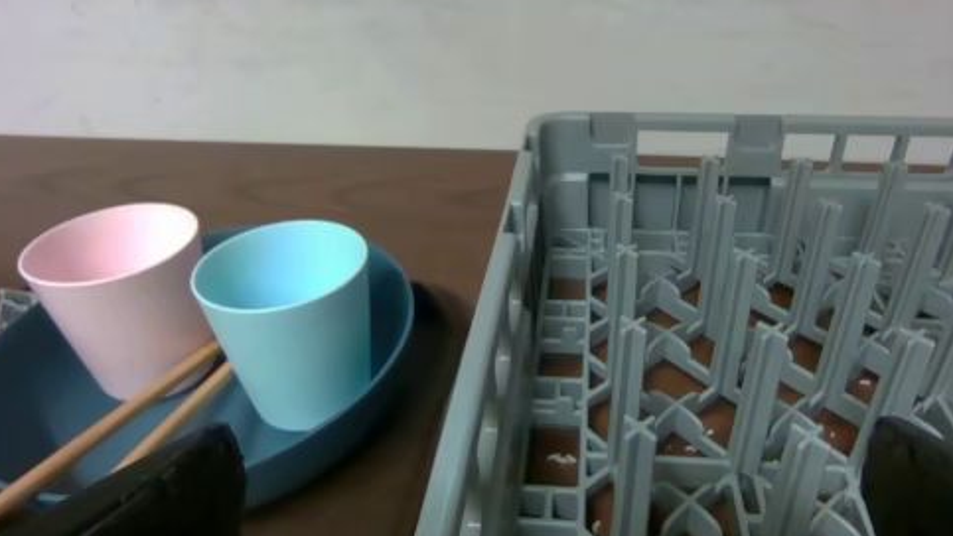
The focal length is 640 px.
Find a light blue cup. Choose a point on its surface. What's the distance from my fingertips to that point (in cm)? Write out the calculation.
Where the fingertips would meet: pixel (537, 476), depth ~ 9.5 cm
Light blue cup: pixel (279, 282), depth ~ 31.6 cm
Forward = object depth - fingertip depth = 31.6 - 9.5 = 22.1 cm
Right of the fingertips ~ -12.8 cm
Down from the fingertips ~ -1.4 cm
Total distance = sqrt(forward**2 + right**2 + down**2) = sqrt(22.1**2 + (-12.8)**2 + (-1.4)**2) = 25.6 cm
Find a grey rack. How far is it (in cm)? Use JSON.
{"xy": [638, 339], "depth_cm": 24.7}
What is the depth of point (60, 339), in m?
0.329
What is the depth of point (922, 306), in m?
0.359
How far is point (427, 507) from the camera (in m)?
0.136
